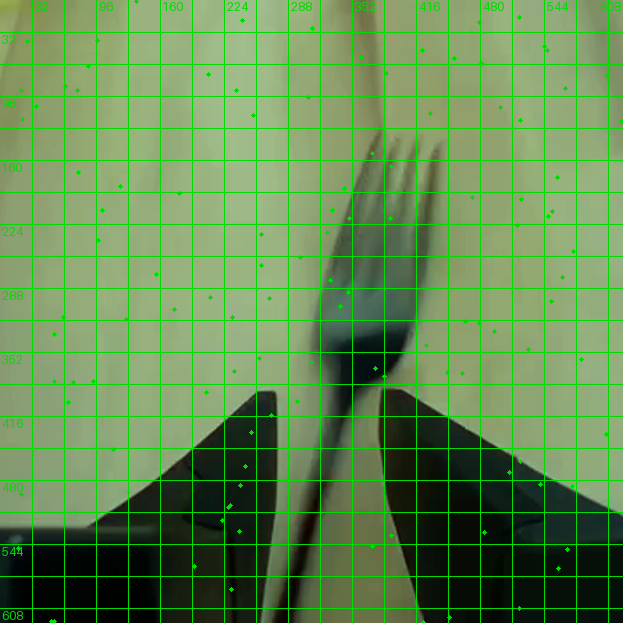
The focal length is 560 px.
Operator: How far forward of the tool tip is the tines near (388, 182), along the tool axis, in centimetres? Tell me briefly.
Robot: Looks like 7.9 cm.
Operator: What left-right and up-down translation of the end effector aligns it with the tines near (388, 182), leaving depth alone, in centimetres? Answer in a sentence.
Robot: Jog 2.2 cm right and 3.4 cm up.
